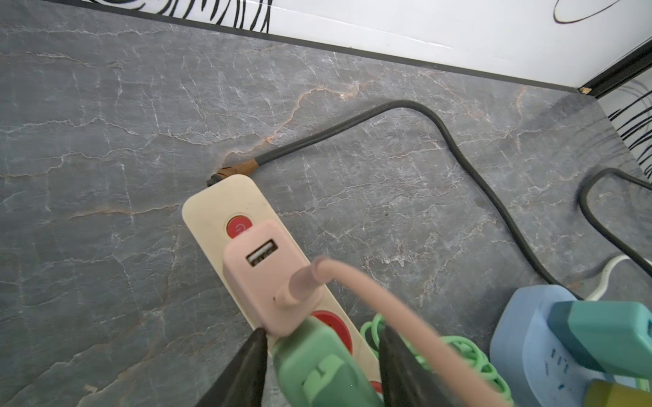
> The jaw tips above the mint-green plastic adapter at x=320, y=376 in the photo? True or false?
True.
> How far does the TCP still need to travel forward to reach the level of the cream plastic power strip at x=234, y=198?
Projected onto the approach axis, the distance from the fingertips to the cream plastic power strip at x=234, y=198 comes to 6.3 cm.
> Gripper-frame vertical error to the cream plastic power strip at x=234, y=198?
The TCP, moving up or down in the gripper's frame to center on the cream plastic power strip at x=234, y=198, needs to go 3.0 cm up.
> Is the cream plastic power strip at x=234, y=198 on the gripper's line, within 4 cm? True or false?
false
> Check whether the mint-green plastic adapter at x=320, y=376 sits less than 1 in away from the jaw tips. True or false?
true
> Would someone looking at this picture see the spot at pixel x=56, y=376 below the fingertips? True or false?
True.
